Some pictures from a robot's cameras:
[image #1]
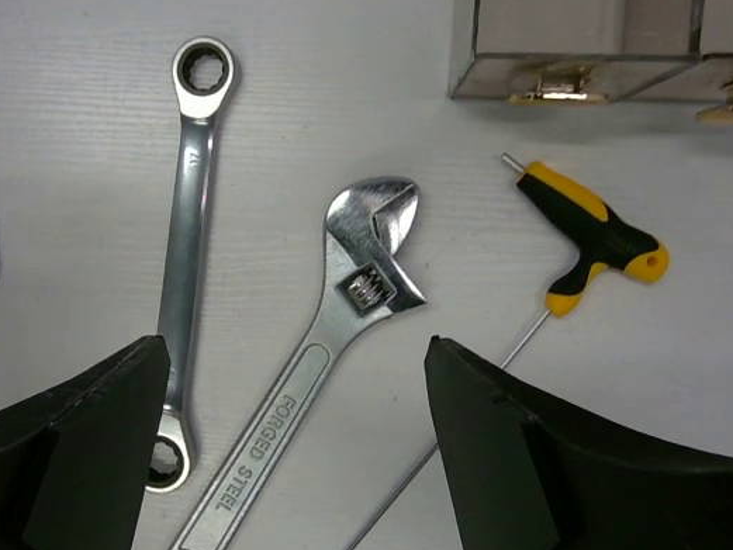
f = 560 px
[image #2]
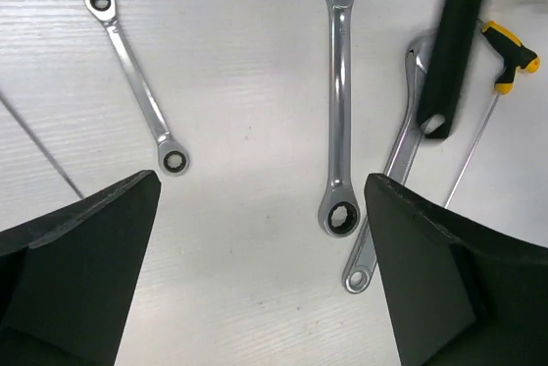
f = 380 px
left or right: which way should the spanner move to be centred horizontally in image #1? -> Right.
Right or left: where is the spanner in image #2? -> Left.
